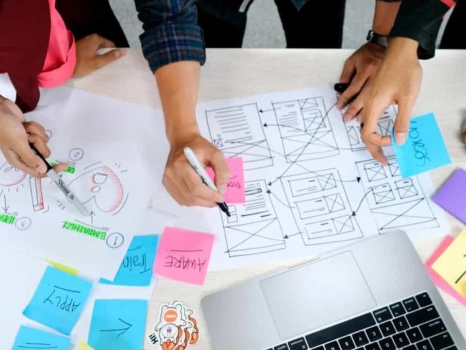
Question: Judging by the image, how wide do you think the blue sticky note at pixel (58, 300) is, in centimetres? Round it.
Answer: 8 cm

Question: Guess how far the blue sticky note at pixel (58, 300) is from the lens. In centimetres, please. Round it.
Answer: 70 cm

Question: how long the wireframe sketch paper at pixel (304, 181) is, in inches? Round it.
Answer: 16 in

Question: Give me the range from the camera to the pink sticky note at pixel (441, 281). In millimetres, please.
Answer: 696 mm

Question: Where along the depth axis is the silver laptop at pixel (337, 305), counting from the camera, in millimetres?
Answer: 685 mm

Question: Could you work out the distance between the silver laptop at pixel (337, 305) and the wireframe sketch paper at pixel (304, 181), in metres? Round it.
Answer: 0.18 m

